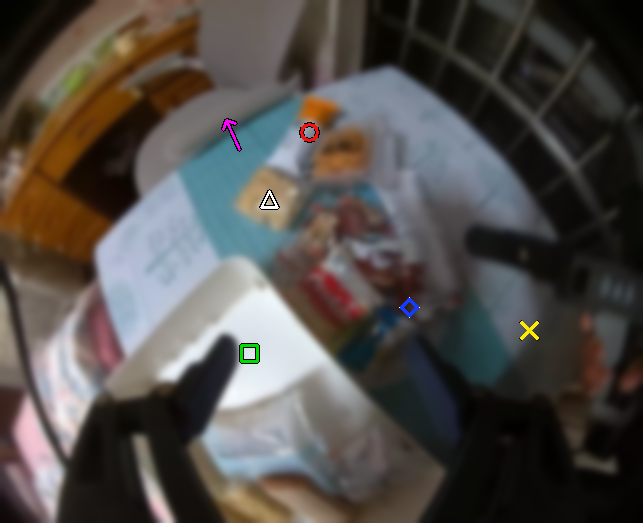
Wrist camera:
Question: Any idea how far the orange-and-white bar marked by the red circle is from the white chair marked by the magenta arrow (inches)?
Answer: 5.4

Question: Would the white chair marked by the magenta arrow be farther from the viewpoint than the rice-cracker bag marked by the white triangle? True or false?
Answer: true

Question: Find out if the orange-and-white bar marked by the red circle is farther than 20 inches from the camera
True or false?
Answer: false

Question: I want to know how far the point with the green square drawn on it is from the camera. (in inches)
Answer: 10.1

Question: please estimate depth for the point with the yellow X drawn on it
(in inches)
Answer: 9.9

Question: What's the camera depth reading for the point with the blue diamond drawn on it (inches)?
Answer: 9.4

